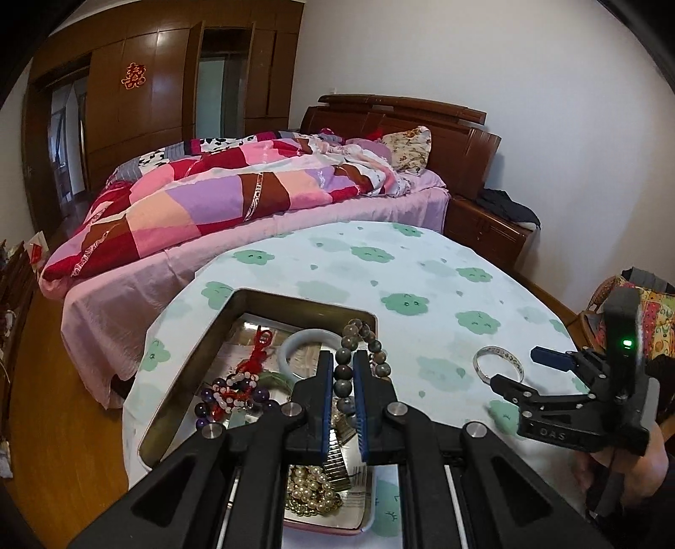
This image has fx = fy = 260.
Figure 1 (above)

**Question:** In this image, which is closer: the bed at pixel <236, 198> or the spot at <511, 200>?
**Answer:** bed at pixel <236, 198>

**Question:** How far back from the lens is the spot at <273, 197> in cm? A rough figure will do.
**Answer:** 84

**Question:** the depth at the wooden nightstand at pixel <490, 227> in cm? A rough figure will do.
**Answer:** 125

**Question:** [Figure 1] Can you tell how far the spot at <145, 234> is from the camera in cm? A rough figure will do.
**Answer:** 58

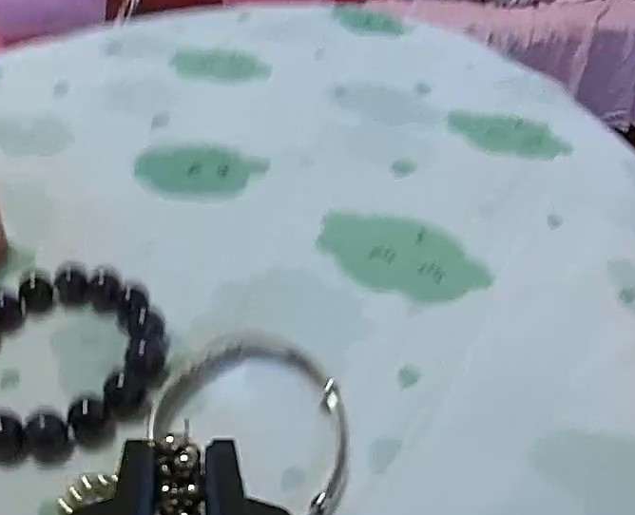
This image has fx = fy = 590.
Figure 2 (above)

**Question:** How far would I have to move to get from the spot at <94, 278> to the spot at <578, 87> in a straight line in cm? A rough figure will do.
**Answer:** 119

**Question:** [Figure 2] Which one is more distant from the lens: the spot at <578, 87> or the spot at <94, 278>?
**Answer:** spot at <578, 87>

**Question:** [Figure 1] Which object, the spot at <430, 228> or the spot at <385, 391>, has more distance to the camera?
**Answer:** spot at <430, 228>

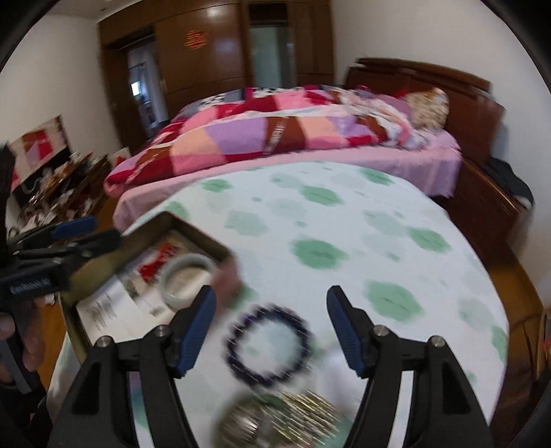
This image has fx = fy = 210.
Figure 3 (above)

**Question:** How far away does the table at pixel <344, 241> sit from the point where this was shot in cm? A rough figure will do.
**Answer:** 26

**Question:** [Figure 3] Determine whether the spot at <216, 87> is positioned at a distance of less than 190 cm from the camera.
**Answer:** no

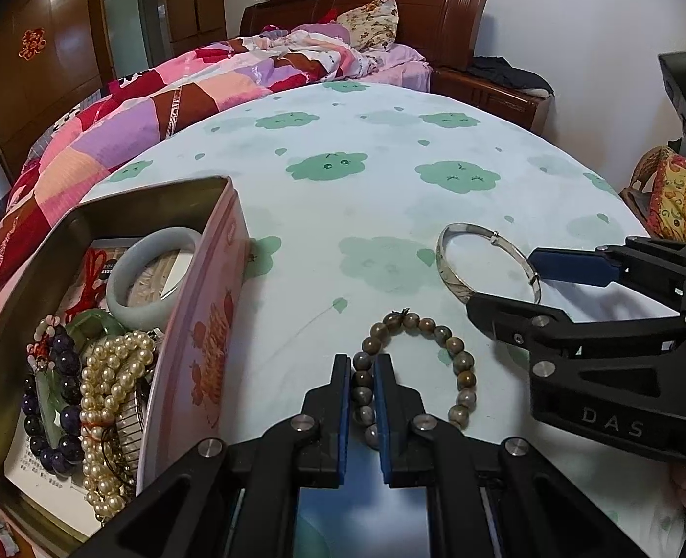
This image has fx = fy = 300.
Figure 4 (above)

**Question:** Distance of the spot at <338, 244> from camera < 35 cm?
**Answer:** yes

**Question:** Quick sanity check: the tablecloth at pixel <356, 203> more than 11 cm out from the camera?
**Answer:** yes

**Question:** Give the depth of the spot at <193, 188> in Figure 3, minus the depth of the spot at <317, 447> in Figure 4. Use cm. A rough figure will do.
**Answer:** 30

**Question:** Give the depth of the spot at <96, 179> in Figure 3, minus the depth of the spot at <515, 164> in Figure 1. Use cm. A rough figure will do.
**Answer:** 26

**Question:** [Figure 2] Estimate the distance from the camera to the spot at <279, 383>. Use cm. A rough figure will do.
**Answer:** 18

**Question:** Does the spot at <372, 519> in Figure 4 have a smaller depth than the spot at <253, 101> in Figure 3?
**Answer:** yes

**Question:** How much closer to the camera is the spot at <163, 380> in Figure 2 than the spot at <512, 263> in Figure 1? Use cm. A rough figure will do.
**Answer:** 102

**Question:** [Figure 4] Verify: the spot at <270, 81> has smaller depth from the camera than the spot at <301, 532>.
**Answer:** no

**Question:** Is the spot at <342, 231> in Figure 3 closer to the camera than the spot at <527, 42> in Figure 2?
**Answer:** yes

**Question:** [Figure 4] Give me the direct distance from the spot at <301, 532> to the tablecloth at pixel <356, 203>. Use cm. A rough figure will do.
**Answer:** 19

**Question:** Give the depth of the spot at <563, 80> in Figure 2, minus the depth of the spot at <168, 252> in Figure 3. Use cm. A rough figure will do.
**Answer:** 84

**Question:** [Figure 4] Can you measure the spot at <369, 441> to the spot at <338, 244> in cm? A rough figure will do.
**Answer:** 11

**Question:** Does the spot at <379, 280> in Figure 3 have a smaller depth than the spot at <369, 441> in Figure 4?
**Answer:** no

